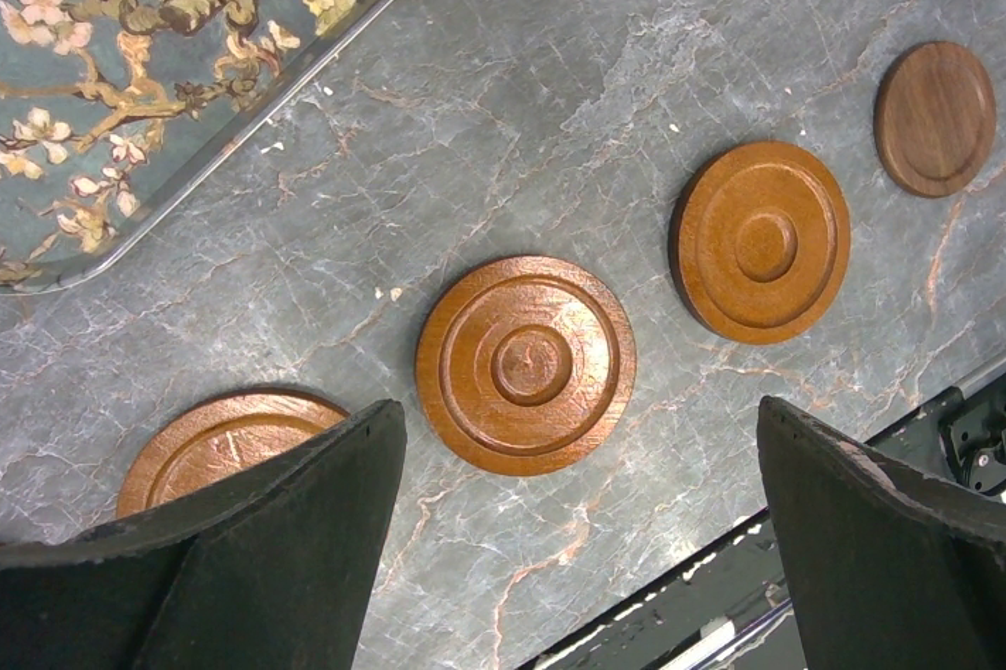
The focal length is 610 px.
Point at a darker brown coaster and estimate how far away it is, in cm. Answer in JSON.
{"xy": [528, 338], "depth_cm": 29.9}
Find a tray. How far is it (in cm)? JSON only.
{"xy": [132, 79], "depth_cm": 23.5}
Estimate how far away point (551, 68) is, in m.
0.290
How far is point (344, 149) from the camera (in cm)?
26.7
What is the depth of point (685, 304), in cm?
32.8
